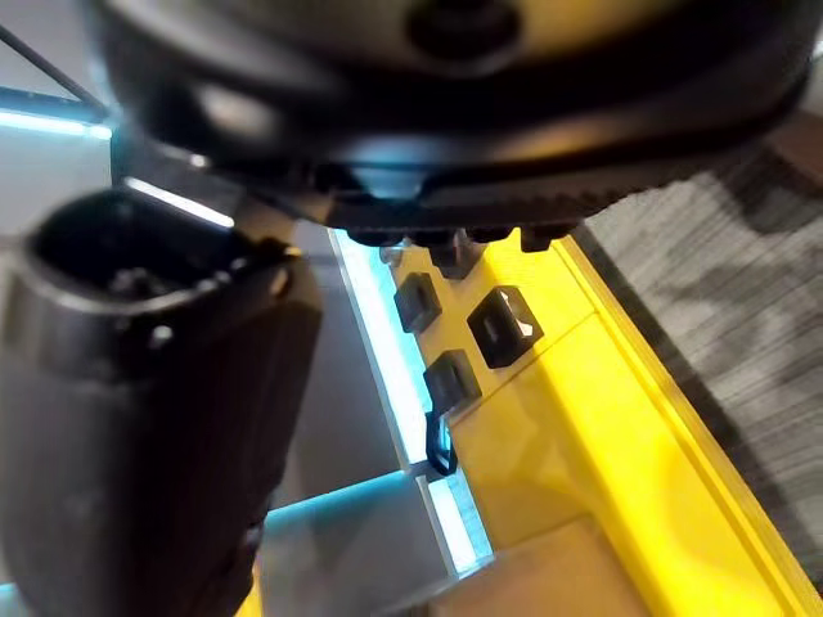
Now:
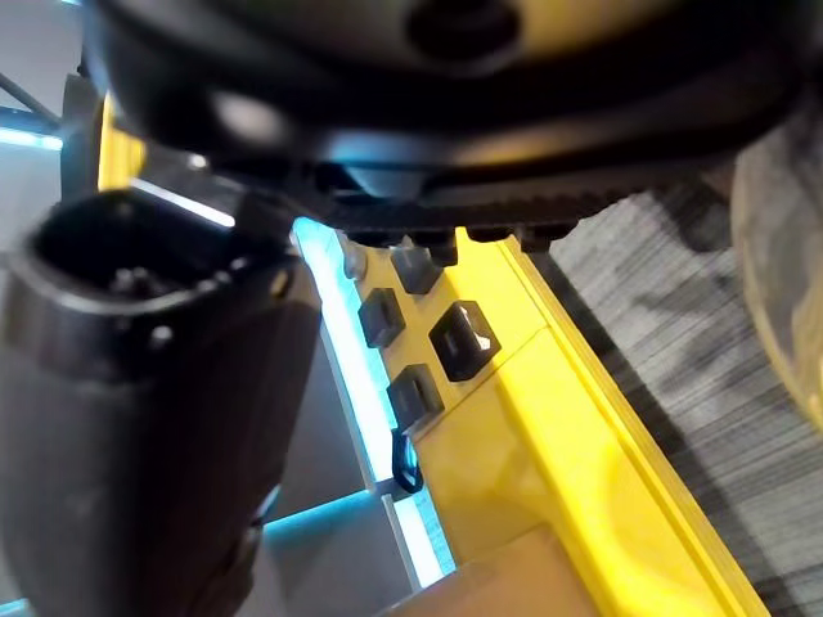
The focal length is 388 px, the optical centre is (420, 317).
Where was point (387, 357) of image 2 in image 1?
[423, 343]
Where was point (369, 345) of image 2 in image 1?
[405, 330]
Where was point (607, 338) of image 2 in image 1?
[657, 326]
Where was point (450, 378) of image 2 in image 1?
[489, 364]
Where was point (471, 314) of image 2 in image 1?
[512, 299]
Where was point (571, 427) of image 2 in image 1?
[620, 417]
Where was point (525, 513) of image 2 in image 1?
[567, 503]
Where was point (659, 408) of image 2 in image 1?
[712, 399]
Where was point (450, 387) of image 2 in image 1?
[488, 373]
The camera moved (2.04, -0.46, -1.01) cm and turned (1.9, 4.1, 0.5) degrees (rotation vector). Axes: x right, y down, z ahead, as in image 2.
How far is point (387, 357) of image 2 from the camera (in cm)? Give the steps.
In image 1: (423, 343)
Lens distortion: small
Corrected for the turn = (423, 343) rotated by (-1.9, -4.1, -0.5) degrees = (395, 356)
Disparity in x = 395 − 387 = 8 px, too small to triangulate
Depth ≈ 92.4 cm
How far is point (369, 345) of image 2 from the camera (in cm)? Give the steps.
In image 1: (405, 330)
Lens distortion: small
Corrected for the turn = (405, 330) rotated by (-1.9, -4.1, -0.5) degrees = (377, 343)
Disparity in x = 377 − 369 = 8 px, too small to triangulate
Depth ≈ 89.4 cm
